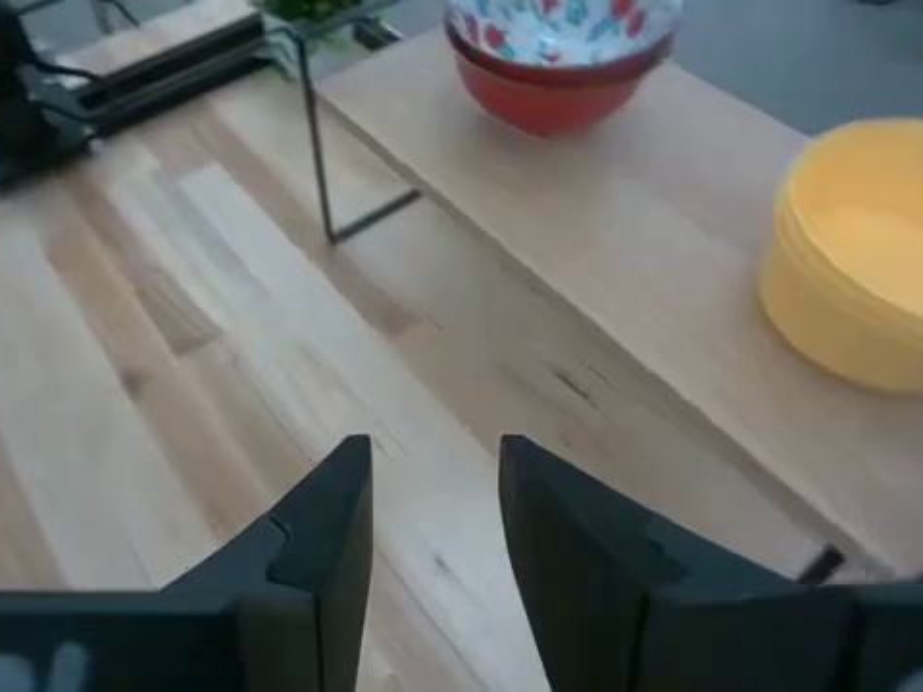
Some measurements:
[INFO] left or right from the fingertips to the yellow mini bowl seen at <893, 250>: right
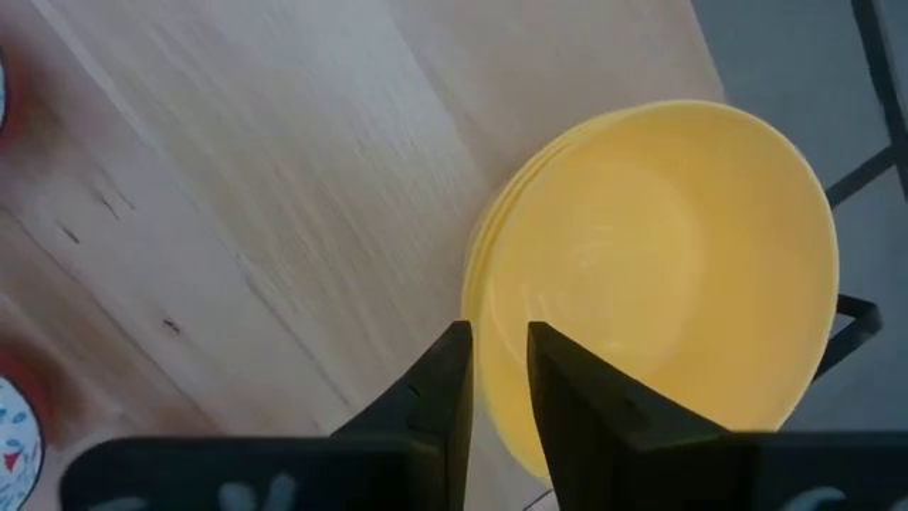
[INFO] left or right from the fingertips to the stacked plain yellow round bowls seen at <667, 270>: right
